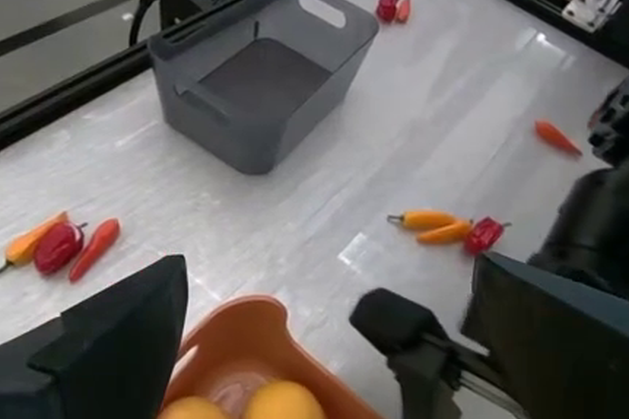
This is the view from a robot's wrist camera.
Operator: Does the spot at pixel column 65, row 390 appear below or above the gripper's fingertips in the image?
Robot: The spot at pixel column 65, row 390 appears below the gripper's fingertips in the image.
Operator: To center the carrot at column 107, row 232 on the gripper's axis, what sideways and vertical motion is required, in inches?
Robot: Aligning the claw with the carrot at column 107, row 232 in the gripper frame takes 5.7 in left and 3.6 in down.
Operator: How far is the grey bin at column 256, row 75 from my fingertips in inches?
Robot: The grey bin sits 16.5 in from the gripper's fingertips.
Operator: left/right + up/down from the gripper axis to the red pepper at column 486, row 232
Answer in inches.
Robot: The in-plane displacement from the gripper axis to the red pepper at column 486, row 232 amounts to 6.4 in right and 4.4 in down.
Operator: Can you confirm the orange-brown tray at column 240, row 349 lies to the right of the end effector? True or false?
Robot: False.
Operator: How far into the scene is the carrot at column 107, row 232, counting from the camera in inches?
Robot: The camera sees the carrot at column 107, row 232 at a depth of 14.1 in.
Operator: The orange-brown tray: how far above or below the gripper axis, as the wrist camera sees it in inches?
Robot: To line the gripper up with the orange-brown tray in its own frame, it must move 5.7 in down.
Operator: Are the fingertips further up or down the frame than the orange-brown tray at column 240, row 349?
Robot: In the frame, the fingertips appear further up.
